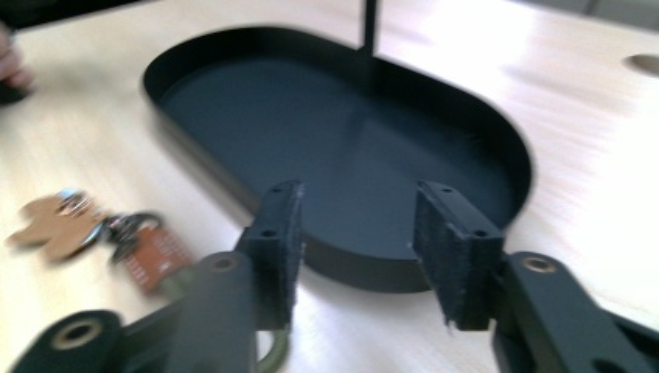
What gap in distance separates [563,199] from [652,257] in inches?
1.85

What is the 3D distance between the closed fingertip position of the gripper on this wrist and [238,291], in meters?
0.059

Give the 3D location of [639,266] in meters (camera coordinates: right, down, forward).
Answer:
(0.154, 0.040, 0.166)

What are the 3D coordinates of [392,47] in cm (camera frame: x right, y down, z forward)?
(6.6, -14.5, 35.3)

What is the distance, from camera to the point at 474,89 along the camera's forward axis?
0.951 feet

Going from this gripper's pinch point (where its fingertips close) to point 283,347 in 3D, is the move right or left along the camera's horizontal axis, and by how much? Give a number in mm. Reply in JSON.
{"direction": "left", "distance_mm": 27}

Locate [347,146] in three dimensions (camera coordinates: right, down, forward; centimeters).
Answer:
(1.3, -2.7, 23.3)

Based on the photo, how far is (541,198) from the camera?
200 mm

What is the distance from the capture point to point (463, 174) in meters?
0.209

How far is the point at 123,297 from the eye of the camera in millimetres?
158

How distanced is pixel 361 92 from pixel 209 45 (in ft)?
0.497

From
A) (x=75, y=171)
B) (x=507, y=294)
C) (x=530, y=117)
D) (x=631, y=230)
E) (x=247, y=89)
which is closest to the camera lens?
(x=507, y=294)

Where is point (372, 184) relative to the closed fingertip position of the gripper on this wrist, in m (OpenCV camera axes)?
(0.018, -0.008, 0.094)

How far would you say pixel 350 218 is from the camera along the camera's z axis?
0.618 feet

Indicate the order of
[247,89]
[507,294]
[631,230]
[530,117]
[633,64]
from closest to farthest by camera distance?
[507,294] → [631,230] → [530,117] → [247,89] → [633,64]

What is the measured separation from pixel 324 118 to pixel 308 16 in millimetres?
241

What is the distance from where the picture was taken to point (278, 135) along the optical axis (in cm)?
24.4

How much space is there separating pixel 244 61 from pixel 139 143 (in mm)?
136

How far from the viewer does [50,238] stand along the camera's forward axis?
178 mm

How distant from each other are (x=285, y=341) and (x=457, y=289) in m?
0.092

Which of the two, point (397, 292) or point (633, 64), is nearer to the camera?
point (397, 292)

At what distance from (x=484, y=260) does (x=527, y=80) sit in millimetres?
293

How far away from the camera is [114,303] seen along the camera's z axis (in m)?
0.156

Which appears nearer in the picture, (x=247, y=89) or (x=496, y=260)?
(x=496, y=260)

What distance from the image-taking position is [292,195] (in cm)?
9.2

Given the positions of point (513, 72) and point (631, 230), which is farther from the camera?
point (513, 72)

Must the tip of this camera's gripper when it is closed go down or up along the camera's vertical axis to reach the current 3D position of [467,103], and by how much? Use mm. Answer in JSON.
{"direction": "up", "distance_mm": 61}
